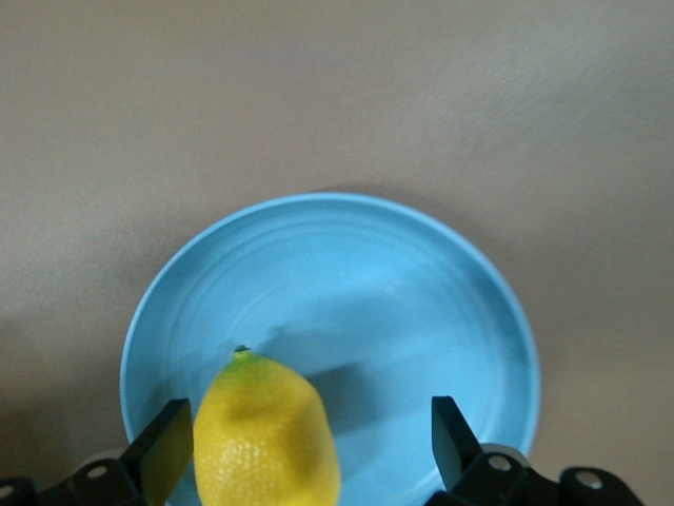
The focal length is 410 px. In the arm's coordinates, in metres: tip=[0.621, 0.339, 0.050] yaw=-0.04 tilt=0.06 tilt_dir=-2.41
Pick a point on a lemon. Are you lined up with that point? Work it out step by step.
Lemon: at (265, 452)
Where the gripper would land: (317, 380)
Gap right in the image ≈ -0.017 m
Gap up in the image ≈ -0.013 m
Image right, in the arm's axes = (cos(yaw), sin(yaw)) = (cos(-0.04), sin(-0.04)) = (0.999, -0.040)
Image up, in the arm's axes = (-sin(yaw), cos(yaw)) = (0.040, 0.999)
Move = gap right * image right + gap up * image up = -0.017 * (0.999, -0.040) + (-0.013) * (0.040, 0.999) = (-0.018, -0.012) m
New position = tip + move = (0.621, 0.339) + (-0.018, -0.012) = (0.603, 0.327) m
Length of the move = sqrt((-0.018)^2 + (-0.012)^2) = 0.022 m
Lined up (within 0.02 m)? 0.022 >= 0.02, so no
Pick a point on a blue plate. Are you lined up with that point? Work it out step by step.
Blue plate: at (356, 290)
Where the gripper would land: (317, 380)
Gap right in the image ≈ 0.018 m
Gap up in the image ≈ 0.038 m
Image right, in the arm's axes = (cos(yaw), sin(yaw)) = (cos(-0.04), sin(-0.04)) = (0.999, -0.040)
Image up, in the arm's axes = (-sin(yaw), cos(yaw)) = (0.040, 0.999)
Move = gap right * image right + gap up * image up = 0.018 * (0.999, -0.040) + 0.038 * (0.040, 0.999) = (0.020, 0.037) m
New position = tip + move = (0.621, 0.339) + (0.020, 0.037) = (0.641, 0.376) m
Length of the move = sqrt(0.020^2 + 0.037^2) = 0.042 m
Lined up (within 0.02 m)? 0.042 >= 0.02, so no
